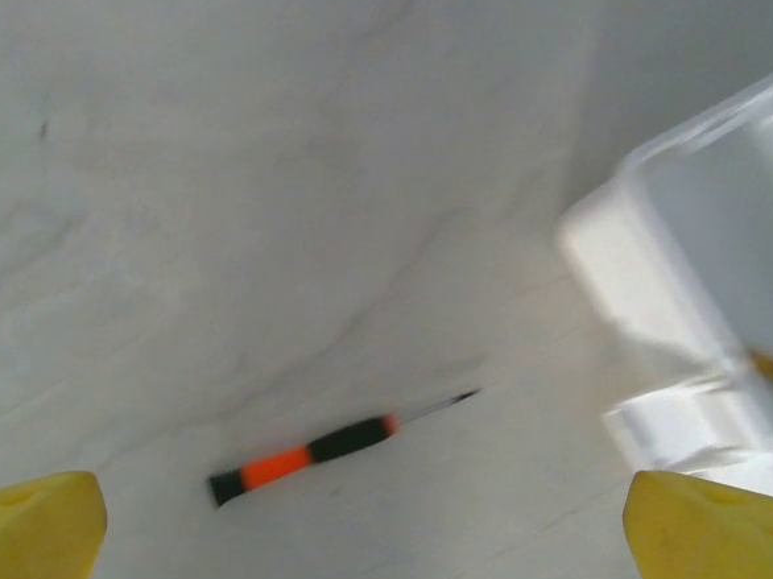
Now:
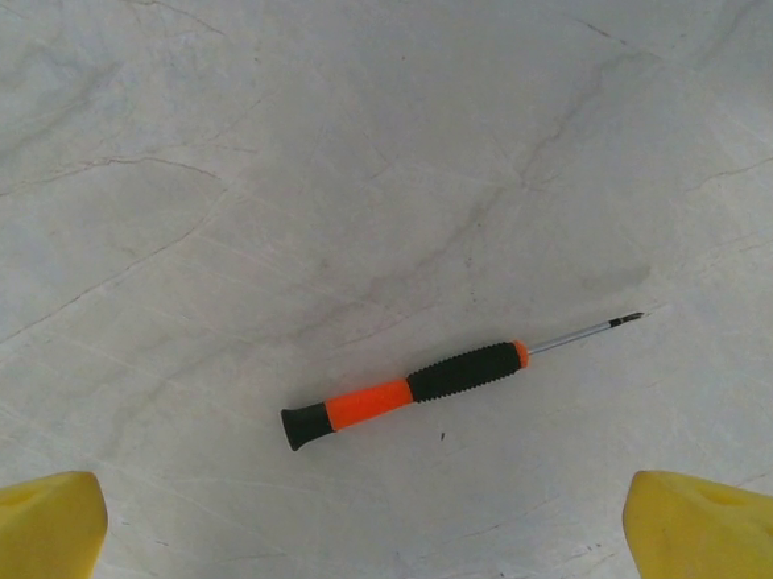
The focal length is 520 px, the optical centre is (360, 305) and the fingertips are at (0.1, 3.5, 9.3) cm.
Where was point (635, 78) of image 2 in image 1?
[464, 224]
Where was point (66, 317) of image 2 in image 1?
[30, 408]
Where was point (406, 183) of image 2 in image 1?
[304, 299]
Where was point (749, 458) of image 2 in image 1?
[564, 499]
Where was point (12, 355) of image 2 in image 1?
out of view
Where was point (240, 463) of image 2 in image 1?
[173, 523]
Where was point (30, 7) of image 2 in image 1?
[20, 175]
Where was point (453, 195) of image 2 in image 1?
[338, 307]
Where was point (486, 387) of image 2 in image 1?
[366, 450]
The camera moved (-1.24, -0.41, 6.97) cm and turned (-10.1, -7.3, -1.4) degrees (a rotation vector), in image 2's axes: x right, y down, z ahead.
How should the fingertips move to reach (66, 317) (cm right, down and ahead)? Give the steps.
Match in image 1: (30, 408)
Lens distortion: small
With the camera's turn undone = (30, 408) rotated by (10.1, 7.3, 1.4) degrees = (120, 305)
Shift in x = 120 - 66 = 54 px
Pixels from centre = 120 - 360 = -240 px
Depth = (focal length * move right - pixels from centre * move ahead) / shift = (520 * (-1.24) - (-240) * 6.97) / 54 = (-644.8 - (-1672.8)) / 54 = 1028 / 54 = 19.0 cm
Right of the camera = (x - centre x) * depth / focal length = (66 - 360) * 19.0 / 520 = -10.7 cm
Down from the camera = (y - centre y) * depth / focal length = (317 - 305) * 19.0 / 520 = 0.4 cm
From the fingertips = (right, down, depth) - fingertips = (-10.7, 0.4, 19.0) - (0.1, 3.5, 9.3) = (-10.8, -3.1, 9.7) cm
Would the fingertips close on that exact spot? no
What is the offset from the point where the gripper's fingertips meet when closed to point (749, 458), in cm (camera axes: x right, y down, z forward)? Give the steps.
Match in image 1: (564, 499)
Lens distortion: small
With the camera's turn undone = (564, 499) rotated by (10.1, 7.3, 1.4) degrees = (628, 414)
Shift in x = 628 - 749 = -121 px
Pixels from centre = 628 - 360 = 268 px
Depth = (focal length * move right - pixels from centre * move ahead) / shift = (520 * (-1.24) - 268 * 6.97) / (-121) = (-644.8 - 1867.96) / (-121) = -2512.76 / (-121) = 20.8 cm
Right of the camera: about 15.8 cm
Down from the camera: about 6.2 cm
From the fingertips = (right, down, depth) - fingertips = (15.8, 6.2, 20.8) - (0.1, 3.5, 9.3) = (15.7, 2.7, 11.5) cm
Would the fingertips close on that exact spot? no
